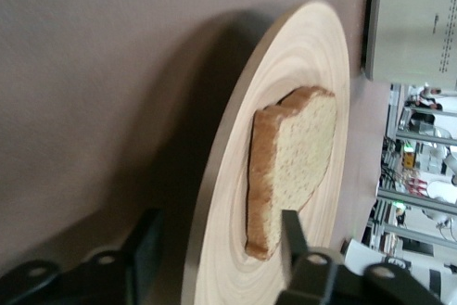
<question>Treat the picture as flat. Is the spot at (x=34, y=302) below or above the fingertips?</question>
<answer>below</answer>
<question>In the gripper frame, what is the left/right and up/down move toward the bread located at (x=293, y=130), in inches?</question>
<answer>1.7 inches right and 1.5 inches up</answer>
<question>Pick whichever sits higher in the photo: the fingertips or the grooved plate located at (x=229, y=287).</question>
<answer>the fingertips</answer>
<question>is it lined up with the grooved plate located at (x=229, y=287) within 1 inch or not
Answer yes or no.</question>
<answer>no</answer>
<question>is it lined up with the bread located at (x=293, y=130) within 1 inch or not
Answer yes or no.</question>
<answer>no</answer>
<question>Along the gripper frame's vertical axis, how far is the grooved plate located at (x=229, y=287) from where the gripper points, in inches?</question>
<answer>2.4 inches down</answer>
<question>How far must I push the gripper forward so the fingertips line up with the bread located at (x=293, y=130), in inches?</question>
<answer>3.5 inches</answer>
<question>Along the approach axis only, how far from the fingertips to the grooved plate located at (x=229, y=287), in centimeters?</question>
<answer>6.2 centimeters</answer>
